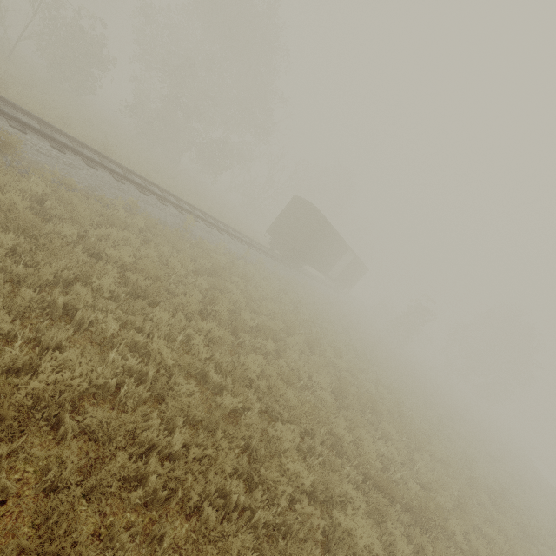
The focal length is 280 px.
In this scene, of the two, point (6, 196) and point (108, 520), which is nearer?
point (108, 520)

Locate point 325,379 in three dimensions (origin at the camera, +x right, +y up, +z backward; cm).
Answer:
(154, -329, -902)

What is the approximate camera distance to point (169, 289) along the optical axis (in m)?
7.38

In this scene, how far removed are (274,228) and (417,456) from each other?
17021mm

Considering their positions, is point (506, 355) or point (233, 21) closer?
point (233, 21)

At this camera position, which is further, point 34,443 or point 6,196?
point 6,196

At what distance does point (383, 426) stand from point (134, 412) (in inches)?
311

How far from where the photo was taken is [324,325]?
632 inches

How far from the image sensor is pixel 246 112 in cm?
2880

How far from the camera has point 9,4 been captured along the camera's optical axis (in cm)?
3388

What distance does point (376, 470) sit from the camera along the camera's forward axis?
22.5 feet

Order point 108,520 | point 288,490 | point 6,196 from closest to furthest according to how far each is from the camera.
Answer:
point 108,520, point 288,490, point 6,196

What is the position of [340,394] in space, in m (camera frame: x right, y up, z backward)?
(2.06, -3.87, -9.22)

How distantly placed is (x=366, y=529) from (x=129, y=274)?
20.5 feet

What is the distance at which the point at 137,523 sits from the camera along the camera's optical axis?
9.63ft

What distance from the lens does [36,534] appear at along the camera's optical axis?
2.46 m

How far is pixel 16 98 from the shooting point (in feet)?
37.8

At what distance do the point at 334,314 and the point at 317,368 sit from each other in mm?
12344

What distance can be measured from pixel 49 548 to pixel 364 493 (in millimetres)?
5900

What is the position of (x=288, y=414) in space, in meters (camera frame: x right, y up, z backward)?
(0.23, -2.92, -5.93)

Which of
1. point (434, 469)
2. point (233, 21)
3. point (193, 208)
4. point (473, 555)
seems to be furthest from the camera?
point (233, 21)

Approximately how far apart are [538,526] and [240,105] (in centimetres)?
3467

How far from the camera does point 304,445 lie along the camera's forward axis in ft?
18.2
